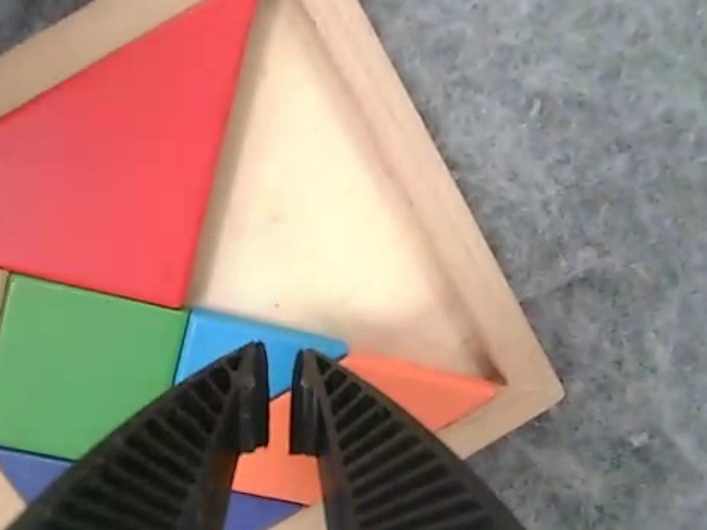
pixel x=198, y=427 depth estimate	10.3 cm
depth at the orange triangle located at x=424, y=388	14.9 cm
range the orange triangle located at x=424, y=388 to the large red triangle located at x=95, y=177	8.2 cm
